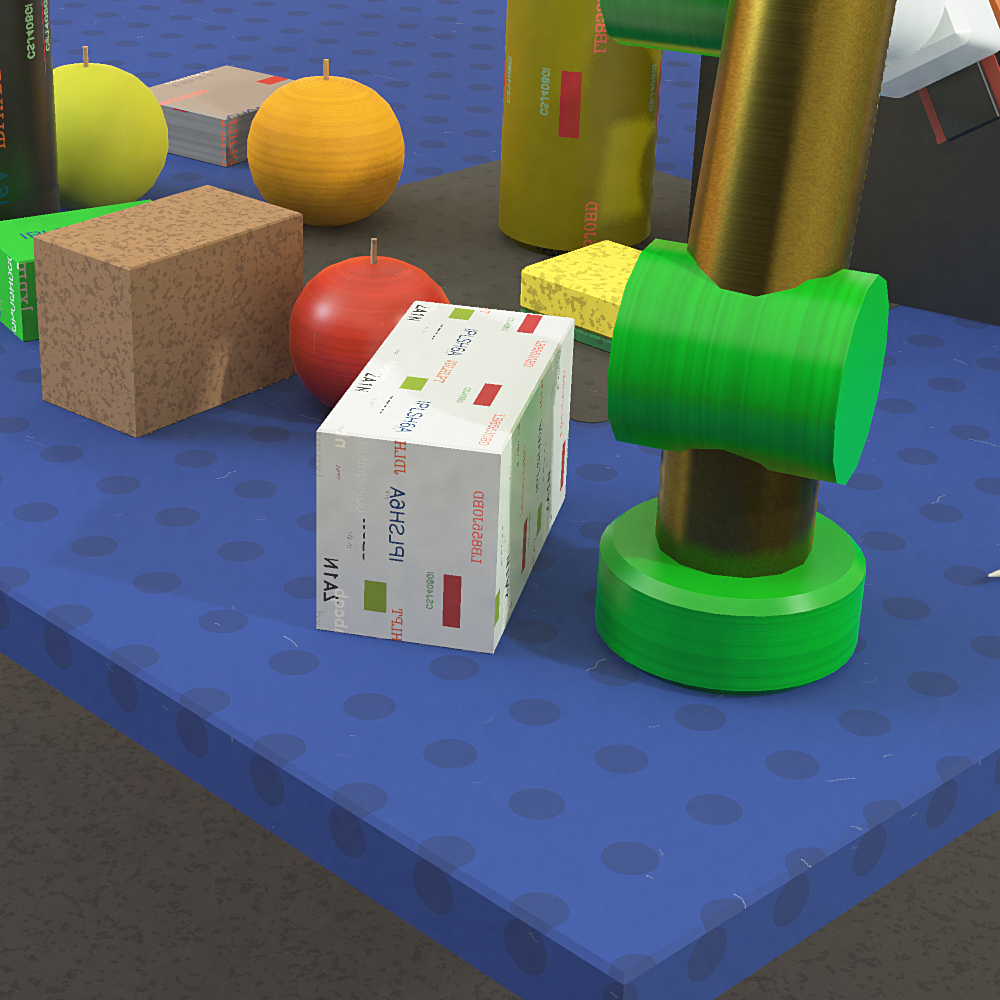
How far is the box at (167,307) to pixel (765,577) (centimeters)? Round it. Tell me briefly.
A straight line from the box at (167,307) to pixel (765,577) would be 28 centimetres long.
How far away from the viewer does the box at (167,307) sit (centimeters)? Round it. Tell me briefly.
From the viewpoint of this photo, the box at (167,307) is 85 centimetres away.
I'd like the distance from the camera to pixel (765,577). [centimeters] Round it. Tell me briefly.
Pixel (765,577) has a depth from the camera of 70 centimetres.
What's the depth to pixel (675,146) (centimeters)? Round it. Tell me briefly.
In this image, the depth of pixel (675,146) is roughly 126 centimetres.
Which is at less depth: pixel (754,291) or pixel (114,55)? Tell me briefly.
Of pixel (754,291) and pixel (114,55), the camera is closer to pixel (754,291).
